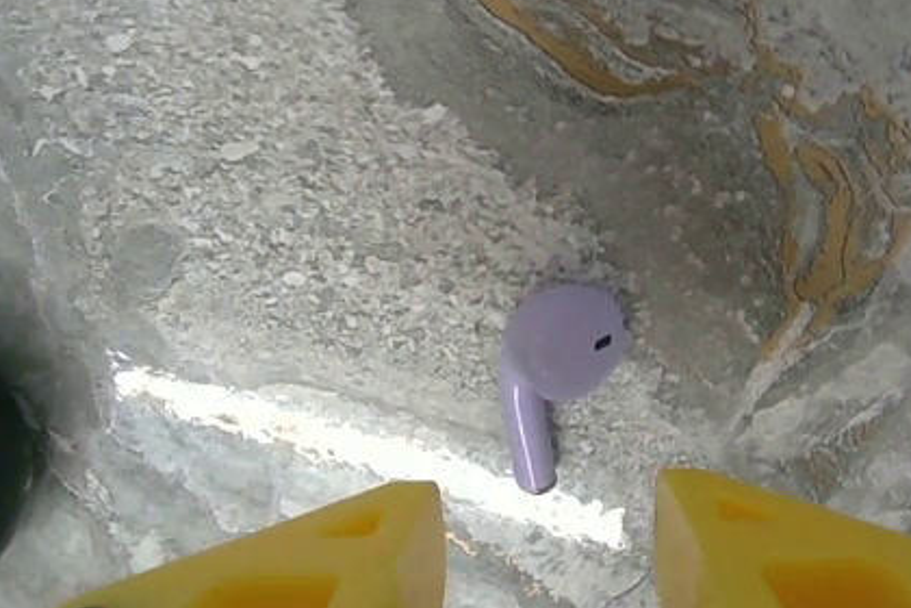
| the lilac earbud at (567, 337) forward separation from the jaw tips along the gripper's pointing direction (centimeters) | 3 |
